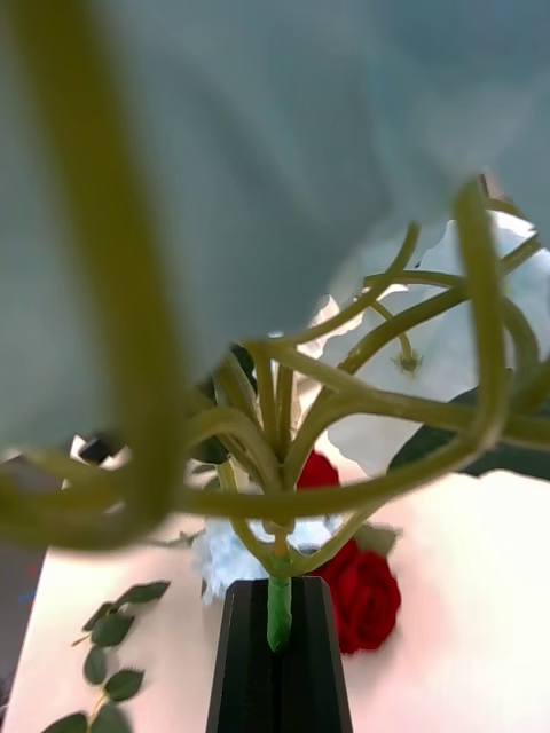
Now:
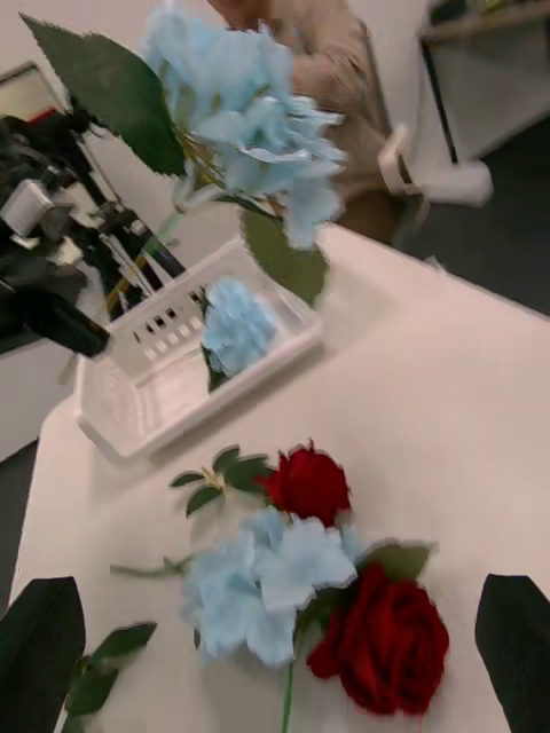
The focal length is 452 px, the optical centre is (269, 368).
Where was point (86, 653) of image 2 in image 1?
[110, 600]
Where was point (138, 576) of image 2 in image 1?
[157, 545]
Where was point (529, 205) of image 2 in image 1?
out of view
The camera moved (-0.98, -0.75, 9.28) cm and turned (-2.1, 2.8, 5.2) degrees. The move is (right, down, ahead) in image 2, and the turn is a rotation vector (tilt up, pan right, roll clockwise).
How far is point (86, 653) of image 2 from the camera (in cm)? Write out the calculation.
Match in image 1: (110, 600)
Lens distortion: small
Without the rotation = (110, 600) rotated by (2.1, -2.8, -5.2) degrees = (109, 598)
Parallax in y = 598 - 653 = -55 px
Pixels from centre = 598 - 368 = 230 px
Depth = (focal length * move down - pixels from centre * move ahead) / parallax = (452 * (-0.75) - 230 * 9.28) / (-55) = (-339 - 2134.4) / (-55) = -2473.4 / (-55) = 45.0 cm
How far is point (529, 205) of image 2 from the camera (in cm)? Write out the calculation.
Match in image 1: out of view, so can't triangulate
Depth ≈ 189.3 cm
